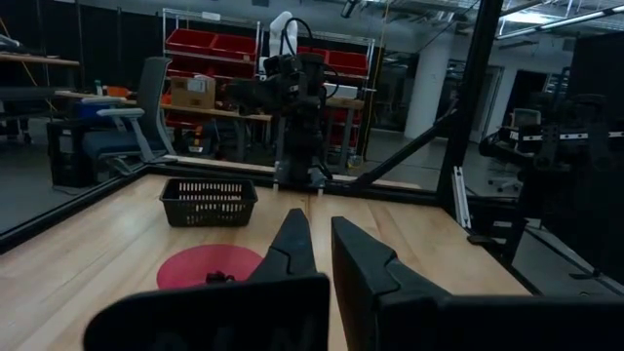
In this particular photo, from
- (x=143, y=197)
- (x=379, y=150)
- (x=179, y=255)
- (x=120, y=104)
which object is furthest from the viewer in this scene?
(x=379, y=150)

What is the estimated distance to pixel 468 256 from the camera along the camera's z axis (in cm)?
55.2

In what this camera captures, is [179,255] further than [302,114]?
No

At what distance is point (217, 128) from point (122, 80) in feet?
5.751

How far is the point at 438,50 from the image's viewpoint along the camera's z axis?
449.7cm

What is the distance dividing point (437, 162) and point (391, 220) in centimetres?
341.9

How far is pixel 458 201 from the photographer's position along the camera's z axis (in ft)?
2.376

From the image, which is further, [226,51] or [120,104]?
[226,51]

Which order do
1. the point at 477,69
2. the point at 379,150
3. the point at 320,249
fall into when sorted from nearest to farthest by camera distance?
1. the point at 320,249
2. the point at 477,69
3. the point at 379,150

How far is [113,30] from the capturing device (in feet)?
11.465

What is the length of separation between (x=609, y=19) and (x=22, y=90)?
683.9cm

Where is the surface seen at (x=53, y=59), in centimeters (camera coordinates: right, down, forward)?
(-254.8, -115.8, 304.7)

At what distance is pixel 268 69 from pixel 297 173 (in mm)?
249

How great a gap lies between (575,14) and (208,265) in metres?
5.681

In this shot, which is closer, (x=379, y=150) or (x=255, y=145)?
(x=255, y=145)

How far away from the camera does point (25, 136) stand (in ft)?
10.723

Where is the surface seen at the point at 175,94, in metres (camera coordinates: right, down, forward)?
(-1.097, -0.671, 2.492)

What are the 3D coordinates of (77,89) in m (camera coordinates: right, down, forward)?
(-2.287, -0.864, 3.016)

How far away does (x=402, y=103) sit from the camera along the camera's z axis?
476.6 cm

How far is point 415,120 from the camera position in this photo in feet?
15.503

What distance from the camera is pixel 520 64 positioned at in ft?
14.691

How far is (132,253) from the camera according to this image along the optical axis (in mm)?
439

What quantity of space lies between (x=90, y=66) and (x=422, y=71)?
168.11 inches
